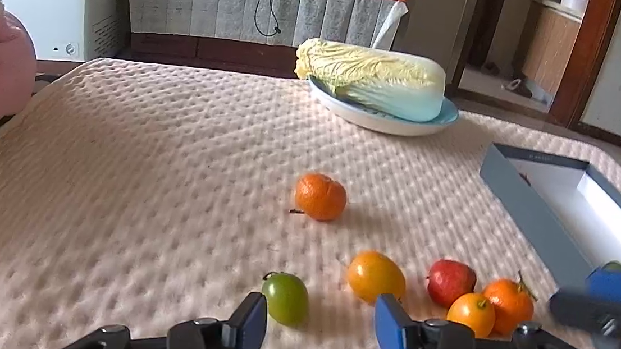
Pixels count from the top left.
Before I do anything, I need to know how wide the orange seen at x=321, y=198 is.

Around 4.2 centimetres

Pick the farther one: the orange seen at x=321, y=198 or the green fruit seen at x=283, y=289.

The orange

How far apart, point to point, are the green fruit seen at x=283, y=289 and the orange seen at x=321, y=198?

Around 10.2 centimetres

